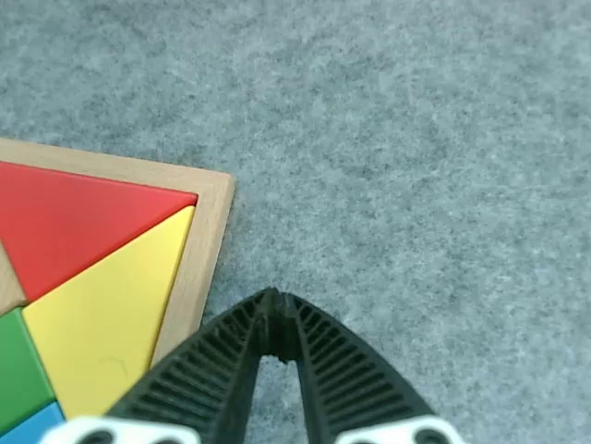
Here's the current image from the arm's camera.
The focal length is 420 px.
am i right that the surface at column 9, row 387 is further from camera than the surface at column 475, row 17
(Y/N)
N
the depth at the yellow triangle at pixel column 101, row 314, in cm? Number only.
13.8
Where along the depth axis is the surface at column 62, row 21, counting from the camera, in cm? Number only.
18.8
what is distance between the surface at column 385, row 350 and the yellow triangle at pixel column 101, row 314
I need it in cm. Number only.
9.5
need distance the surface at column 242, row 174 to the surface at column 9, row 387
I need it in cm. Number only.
10.4
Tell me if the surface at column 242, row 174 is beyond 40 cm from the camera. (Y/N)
N
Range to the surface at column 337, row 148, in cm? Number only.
16.0
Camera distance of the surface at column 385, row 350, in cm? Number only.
13.9
